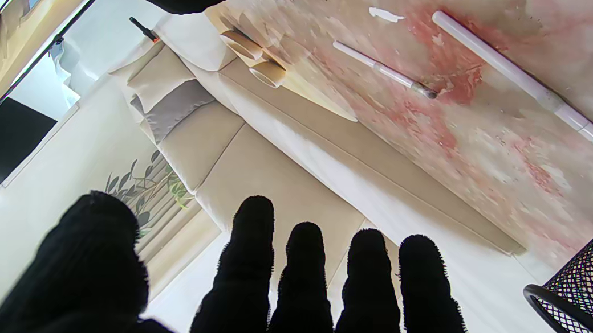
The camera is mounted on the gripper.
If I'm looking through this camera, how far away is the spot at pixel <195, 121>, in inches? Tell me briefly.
Depth: 32.5 inches.

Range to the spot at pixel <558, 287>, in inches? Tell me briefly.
Roughly 6.4 inches.

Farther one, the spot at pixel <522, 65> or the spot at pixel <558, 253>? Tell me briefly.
That would be the spot at pixel <558, 253>.

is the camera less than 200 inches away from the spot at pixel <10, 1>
Yes.

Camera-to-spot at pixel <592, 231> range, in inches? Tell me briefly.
Roughly 11.1 inches.

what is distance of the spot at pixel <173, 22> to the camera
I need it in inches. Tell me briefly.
It's 42.3 inches away.

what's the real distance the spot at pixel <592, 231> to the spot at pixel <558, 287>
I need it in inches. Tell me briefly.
Around 7.0 inches, point to point.

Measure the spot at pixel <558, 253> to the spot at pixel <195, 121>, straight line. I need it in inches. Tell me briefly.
~30.3 inches

